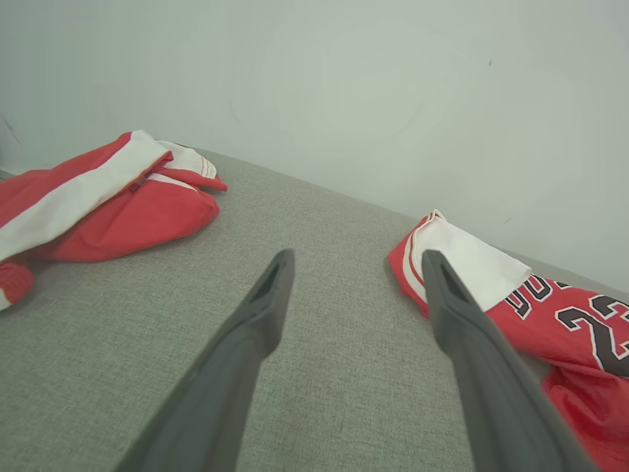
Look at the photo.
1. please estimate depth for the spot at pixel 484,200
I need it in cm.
about 58.2 cm
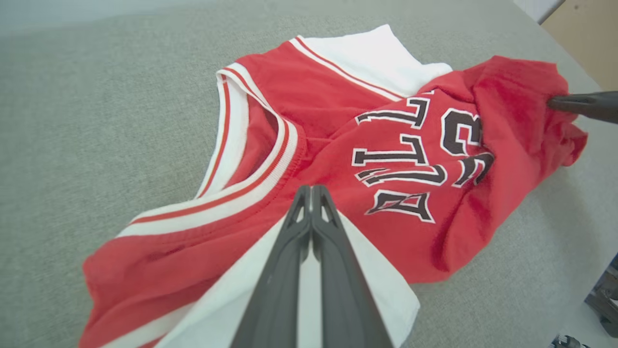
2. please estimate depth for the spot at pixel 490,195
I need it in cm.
about 16.2 cm
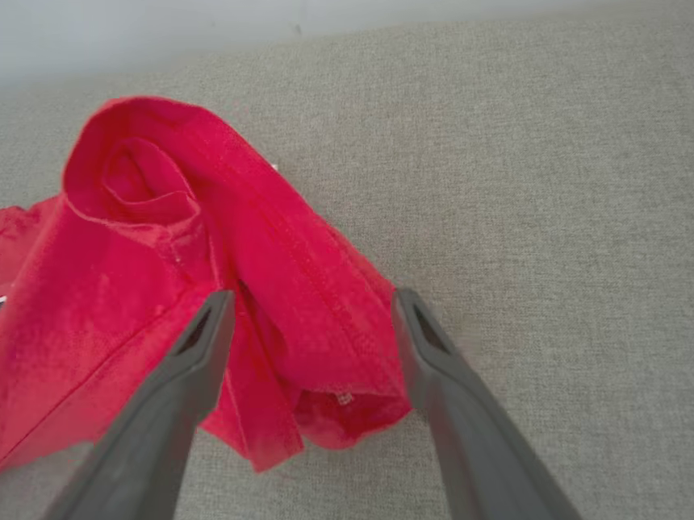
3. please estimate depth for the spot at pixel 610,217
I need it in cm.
about 18.4 cm
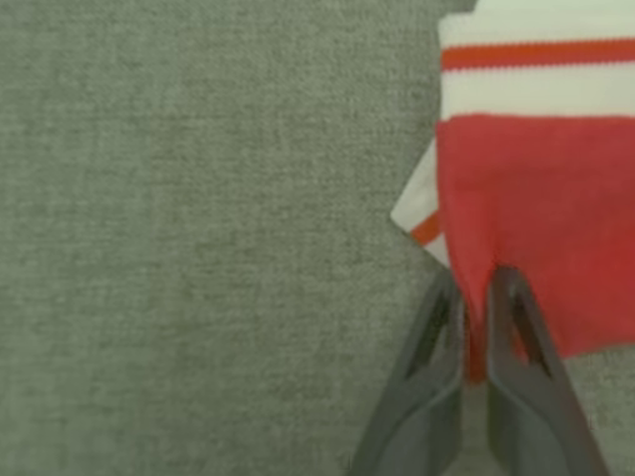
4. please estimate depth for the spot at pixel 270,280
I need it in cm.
about 10.1 cm
